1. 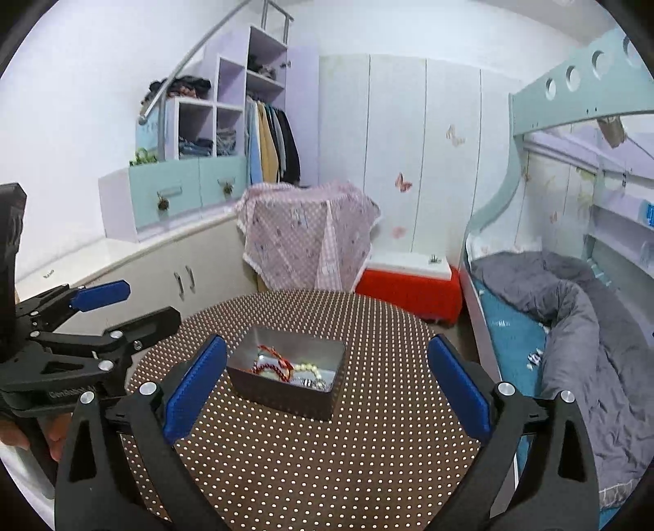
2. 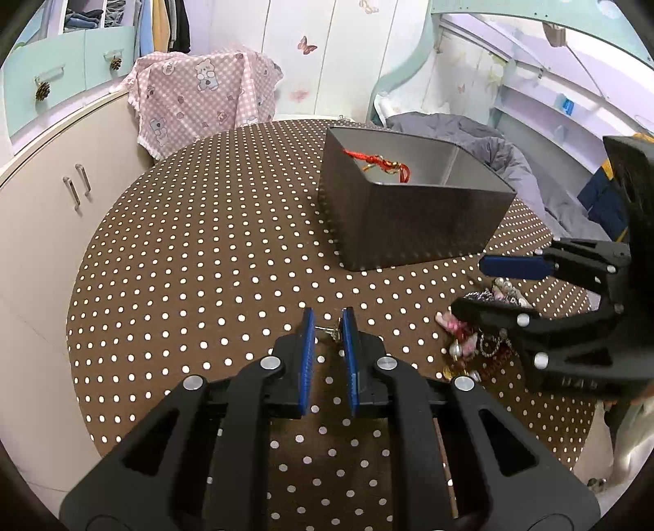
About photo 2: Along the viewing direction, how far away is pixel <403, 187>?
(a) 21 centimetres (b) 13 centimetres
(b)
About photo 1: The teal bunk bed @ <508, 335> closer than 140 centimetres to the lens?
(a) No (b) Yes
(b)
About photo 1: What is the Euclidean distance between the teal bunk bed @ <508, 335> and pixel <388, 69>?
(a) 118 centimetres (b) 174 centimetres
(b)
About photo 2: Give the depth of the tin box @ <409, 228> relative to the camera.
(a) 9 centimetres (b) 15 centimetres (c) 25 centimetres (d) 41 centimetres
(b)
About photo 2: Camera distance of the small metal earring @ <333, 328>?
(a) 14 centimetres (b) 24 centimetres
(a)
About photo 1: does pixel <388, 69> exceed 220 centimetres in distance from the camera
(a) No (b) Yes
(a)
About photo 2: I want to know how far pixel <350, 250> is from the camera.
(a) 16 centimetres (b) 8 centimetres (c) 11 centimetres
(a)
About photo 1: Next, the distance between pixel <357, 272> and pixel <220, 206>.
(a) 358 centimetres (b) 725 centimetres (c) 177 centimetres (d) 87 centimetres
(d)
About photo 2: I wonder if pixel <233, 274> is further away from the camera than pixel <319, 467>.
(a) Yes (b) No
(a)
